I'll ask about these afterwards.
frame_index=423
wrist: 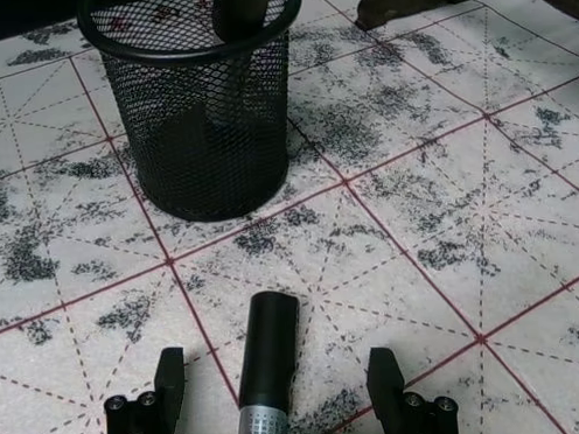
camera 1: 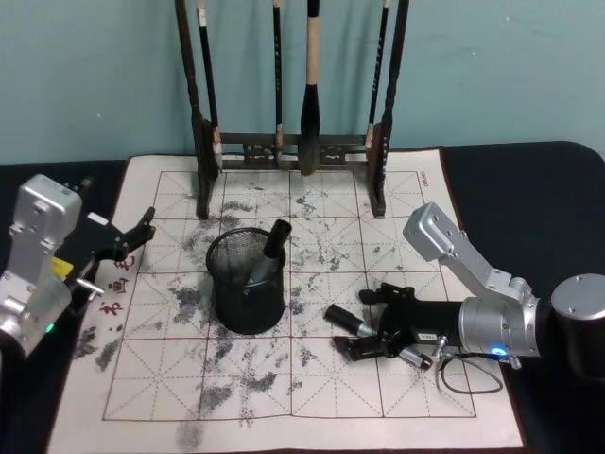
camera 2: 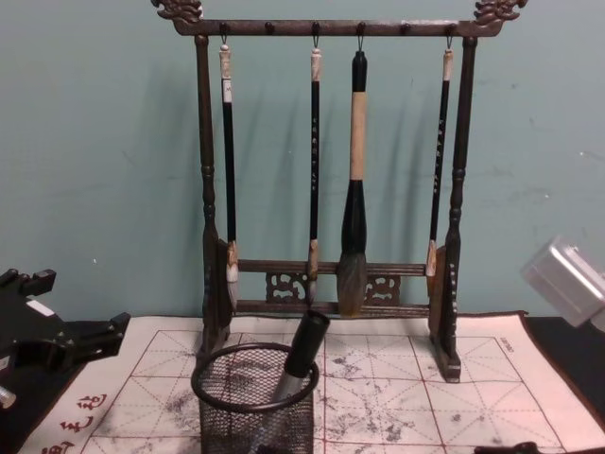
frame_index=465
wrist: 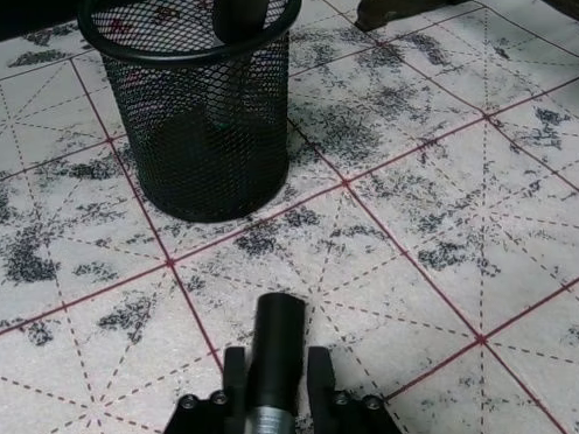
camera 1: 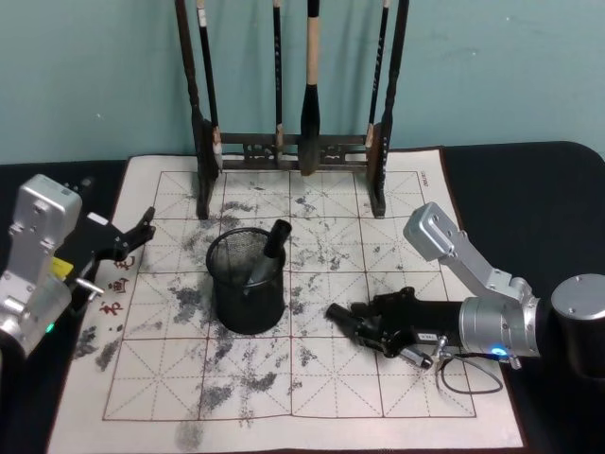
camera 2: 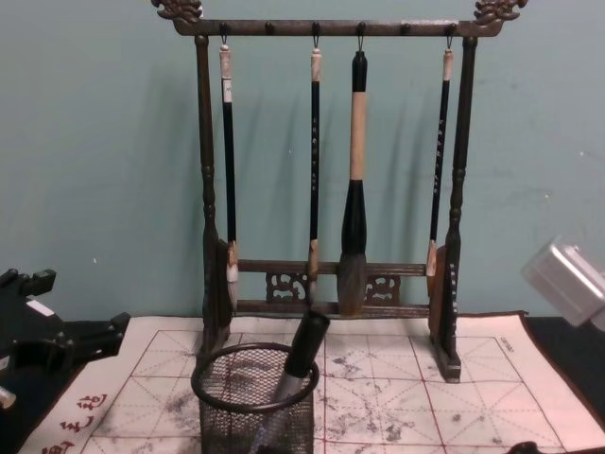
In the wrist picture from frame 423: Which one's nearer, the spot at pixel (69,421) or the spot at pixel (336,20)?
spot at pixel (69,421)
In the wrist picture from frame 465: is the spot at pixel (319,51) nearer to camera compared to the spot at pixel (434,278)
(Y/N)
N
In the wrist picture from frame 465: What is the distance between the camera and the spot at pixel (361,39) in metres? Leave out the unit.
0.34
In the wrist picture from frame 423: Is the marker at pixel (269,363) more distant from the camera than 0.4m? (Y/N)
N
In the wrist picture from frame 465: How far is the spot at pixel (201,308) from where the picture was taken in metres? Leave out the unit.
0.20
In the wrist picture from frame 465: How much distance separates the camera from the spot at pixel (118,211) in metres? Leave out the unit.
0.23
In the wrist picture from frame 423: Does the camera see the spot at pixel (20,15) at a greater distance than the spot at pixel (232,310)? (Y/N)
Y
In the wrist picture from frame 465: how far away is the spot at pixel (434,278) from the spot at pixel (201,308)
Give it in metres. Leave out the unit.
0.11
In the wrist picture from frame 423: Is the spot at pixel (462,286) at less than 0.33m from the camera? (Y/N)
Y
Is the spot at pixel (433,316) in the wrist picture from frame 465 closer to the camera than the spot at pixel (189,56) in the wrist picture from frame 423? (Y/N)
N
